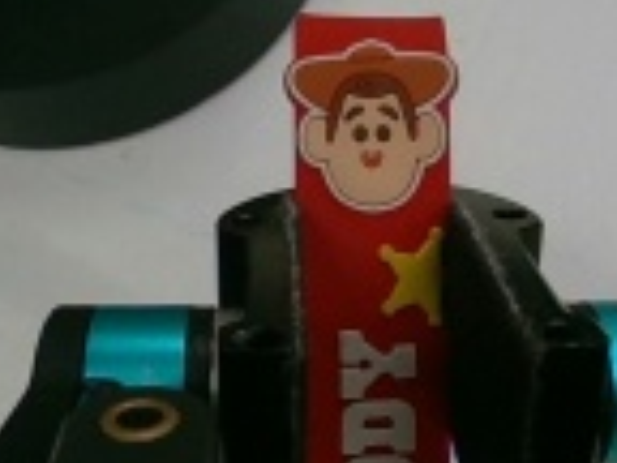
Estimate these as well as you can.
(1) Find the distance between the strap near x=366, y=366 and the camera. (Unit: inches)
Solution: 4 inches
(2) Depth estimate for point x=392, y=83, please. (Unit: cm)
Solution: 9 centimetres
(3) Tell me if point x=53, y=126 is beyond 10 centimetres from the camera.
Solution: Yes
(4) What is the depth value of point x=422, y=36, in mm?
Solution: 95 millimetres
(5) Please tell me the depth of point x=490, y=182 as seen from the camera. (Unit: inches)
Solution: 9 inches
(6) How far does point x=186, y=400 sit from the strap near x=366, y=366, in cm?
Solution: 3 centimetres
